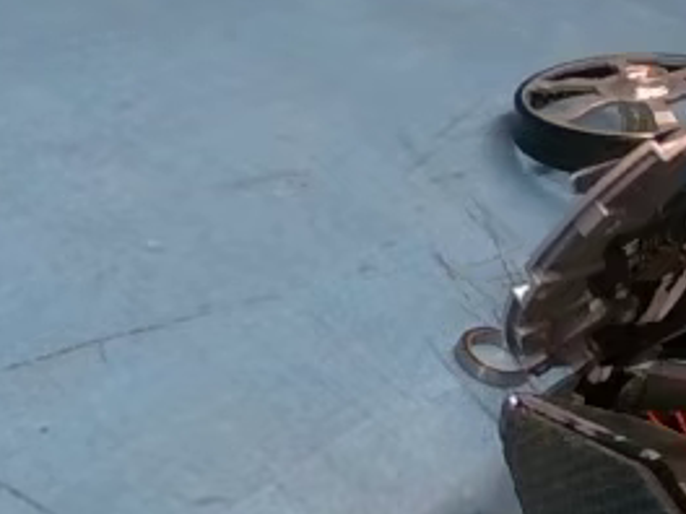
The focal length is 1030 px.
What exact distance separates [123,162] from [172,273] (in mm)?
58

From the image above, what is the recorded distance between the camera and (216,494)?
0.213 m

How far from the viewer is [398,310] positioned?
28.1cm

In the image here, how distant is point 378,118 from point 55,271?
5.88 inches

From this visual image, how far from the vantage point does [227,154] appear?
330 millimetres

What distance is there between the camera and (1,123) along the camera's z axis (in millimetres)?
317

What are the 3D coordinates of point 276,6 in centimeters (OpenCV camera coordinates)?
(-2.8, -10.4, 43.7)

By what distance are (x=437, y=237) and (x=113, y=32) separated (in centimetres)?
15.5

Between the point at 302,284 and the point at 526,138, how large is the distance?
0.120 metres

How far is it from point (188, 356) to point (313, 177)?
100 millimetres

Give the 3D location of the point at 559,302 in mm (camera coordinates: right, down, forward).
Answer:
(31, 7, 160)

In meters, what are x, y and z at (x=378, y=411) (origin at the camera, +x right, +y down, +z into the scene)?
(0.008, 0.037, 0.247)

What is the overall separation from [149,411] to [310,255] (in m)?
0.082

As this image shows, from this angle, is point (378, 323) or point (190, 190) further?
point (190, 190)

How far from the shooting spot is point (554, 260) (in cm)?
15.1

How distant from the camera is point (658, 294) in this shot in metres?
0.172

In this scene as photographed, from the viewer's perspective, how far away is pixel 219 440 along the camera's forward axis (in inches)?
8.89

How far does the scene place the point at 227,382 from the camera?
0.242 meters

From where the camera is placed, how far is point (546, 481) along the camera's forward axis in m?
0.099
